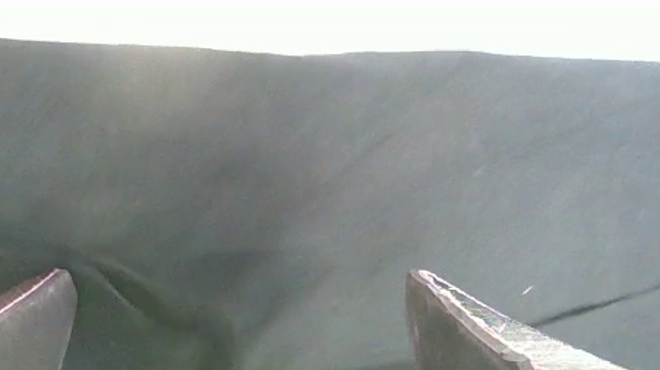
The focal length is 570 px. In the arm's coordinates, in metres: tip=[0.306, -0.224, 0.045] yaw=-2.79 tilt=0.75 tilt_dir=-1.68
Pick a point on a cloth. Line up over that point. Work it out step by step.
Cloth: pixel (270, 192)
Going straight down, the gripper lands at: (199, 250)
Offset right in the image ≈ 0.023 m
Offset up in the image ≈ 0.017 m
Image right, in the arm's axes = (cos(yaw), sin(yaw)) = (cos(-2.79), sin(-2.79)) = (-0.939, -0.344)
Image up, in the arm's axes = (-sin(yaw), cos(yaw)) = (0.344, -0.939)
Move = offset right × image right + offset up × image up = 0.023 × (-0.939, -0.344) + 0.017 × (0.344, -0.939) = (-0.016, -0.024) m
New position = tip + move = (0.306, -0.224) + (-0.016, -0.024) = (0.290, -0.248) m
Length of the move = √((-0.016)² + (-0.024)²) = 0.029 m
Already lined up (within 0.02 m)? 0.029 ≥ 0.02, so no
